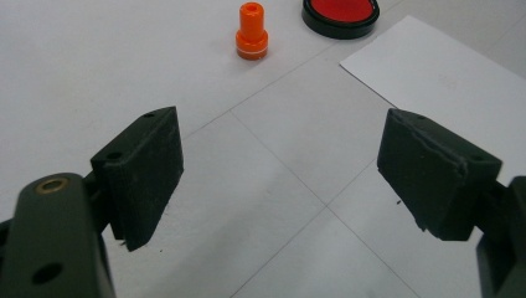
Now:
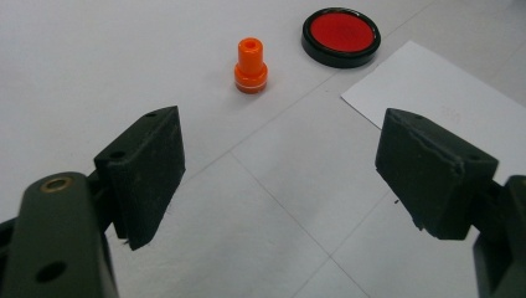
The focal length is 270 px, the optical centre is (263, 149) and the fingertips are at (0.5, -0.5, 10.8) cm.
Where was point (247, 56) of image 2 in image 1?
[248, 20]
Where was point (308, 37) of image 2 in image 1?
[308, 8]
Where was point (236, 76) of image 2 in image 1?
[237, 42]
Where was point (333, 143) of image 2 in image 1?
[331, 105]
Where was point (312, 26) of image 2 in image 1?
out of view
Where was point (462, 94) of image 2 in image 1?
[459, 65]
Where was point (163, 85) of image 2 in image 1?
[165, 51]
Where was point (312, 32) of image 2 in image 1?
[311, 3]
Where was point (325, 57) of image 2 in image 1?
[325, 28]
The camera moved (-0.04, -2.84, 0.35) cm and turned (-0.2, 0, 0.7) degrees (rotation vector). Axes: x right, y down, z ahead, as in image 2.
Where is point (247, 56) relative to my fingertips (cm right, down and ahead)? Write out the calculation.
In image 1: (248, 20)
Lens distortion: small
Corrected for the turn = (248, 20) rotated by (0.2, 0, -0.7) degrees = (246, 19)
Parallax in y = 19 - 56 = -37 px
Pixels from centre = 19 - 149 = -130 px
Depth = (focal length · move down - pixels from centre · move ahead) / parallax = (270 · (-2.84) - (-130) · 0.35) / (-37) = (-766.8 - (-45.5)) / (-37) = -721.3 / (-37) = 19.5 cm
Right of the camera = (x - centre x) · depth / focal length = (247 - 263) · 19.5 / 270 = -1.2 cm
Down from the camera = (y - centre y) · depth / focal length = (56 - 149) · 19.5 / 270 = -6.7 cm
From the fingertips = (right, down, depth) - fingertips = (-1.2, -6.7, 19.5) - (0.5, -0.5, 10.8) = (-1.7, -6.2, 8.7) cm
If I closed now, would that point be between the fingertips? no
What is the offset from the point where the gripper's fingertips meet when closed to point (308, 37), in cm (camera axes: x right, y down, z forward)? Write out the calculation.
In image 1: (308, 8)
Lens distortion: small
Corrected for the turn = (308, 8) rotated by (0.2, 0, -0.7) degrees = (306, 6)
Parallax in y = 6 - 37 = -31 px
Pixels from centre = 6 - 149 = -143 px
Depth = (focal length · move down - pixels from centre · move ahead) / parallax = (270 · (-2.84) - (-143) · 0.35) / (-31) = (-766.8 - (-50.05)) / (-31) = -716.75 / (-31) = 23.1 cm
Right of the camera = (x - centre x) · depth / focal length = (308 - 263) · 23.1 / 270 = 3.9 cm
Down from the camera = (y - centre y) · depth / focal length = (37 - 149) · 23.1 / 270 = -9.6 cm
From the fingertips = (right, down, depth) - fingertips = (3.9, -9.6, 23.1) - (0.5, -0.5, 10.8) = (3.4, -9.1, 12.3) cm
If I closed now, would that point be between the fingertips? no
